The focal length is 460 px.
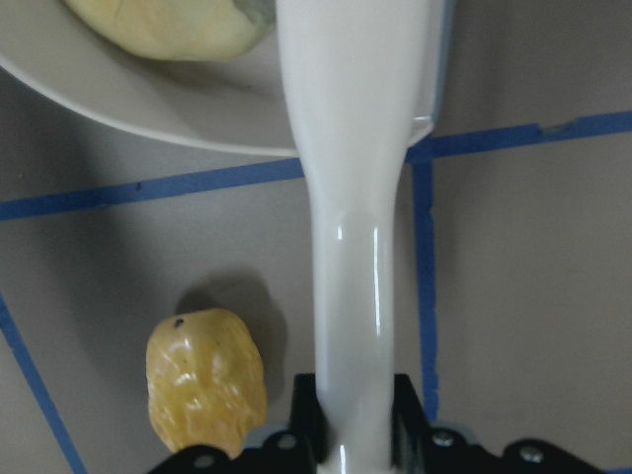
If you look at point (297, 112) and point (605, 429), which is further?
point (605, 429)

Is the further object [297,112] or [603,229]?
[603,229]

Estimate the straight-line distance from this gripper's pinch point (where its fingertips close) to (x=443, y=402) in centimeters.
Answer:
14.4

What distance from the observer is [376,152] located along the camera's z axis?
10.9 cm

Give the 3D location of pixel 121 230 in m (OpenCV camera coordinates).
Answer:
(-0.104, -0.002, 0.237)

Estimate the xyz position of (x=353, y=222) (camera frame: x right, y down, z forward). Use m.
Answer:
(0.008, -0.003, 0.112)

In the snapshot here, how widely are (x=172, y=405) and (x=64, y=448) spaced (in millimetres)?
153

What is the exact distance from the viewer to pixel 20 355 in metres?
0.273

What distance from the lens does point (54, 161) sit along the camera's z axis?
8.75 inches

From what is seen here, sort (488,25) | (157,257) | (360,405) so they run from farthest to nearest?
(157,257)
(488,25)
(360,405)

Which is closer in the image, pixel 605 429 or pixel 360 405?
pixel 360 405

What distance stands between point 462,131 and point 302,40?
5.14 inches

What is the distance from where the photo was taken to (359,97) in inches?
4.11

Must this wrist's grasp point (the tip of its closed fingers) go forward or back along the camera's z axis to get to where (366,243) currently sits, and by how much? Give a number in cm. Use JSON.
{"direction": "back", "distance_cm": 4.6}

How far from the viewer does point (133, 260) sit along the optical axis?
244 millimetres

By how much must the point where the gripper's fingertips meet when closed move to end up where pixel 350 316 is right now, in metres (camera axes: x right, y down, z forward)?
(-0.004, -0.039, -0.043)

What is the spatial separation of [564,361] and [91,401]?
11.39 inches

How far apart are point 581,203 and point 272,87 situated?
16.1 centimetres

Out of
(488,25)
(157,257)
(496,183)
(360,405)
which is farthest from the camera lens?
(157,257)

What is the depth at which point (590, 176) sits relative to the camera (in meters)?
0.221

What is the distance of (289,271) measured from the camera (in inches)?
9.65

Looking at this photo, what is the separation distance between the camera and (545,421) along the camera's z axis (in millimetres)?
286

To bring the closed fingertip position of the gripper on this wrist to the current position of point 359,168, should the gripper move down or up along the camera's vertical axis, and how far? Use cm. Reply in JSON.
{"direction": "up", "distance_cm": 7.6}

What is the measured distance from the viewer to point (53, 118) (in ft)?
0.700

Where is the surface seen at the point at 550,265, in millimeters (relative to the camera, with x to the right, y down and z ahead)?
(121, 16, 241)

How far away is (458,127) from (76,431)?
299mm

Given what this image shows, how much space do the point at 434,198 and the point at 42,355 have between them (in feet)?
0.803
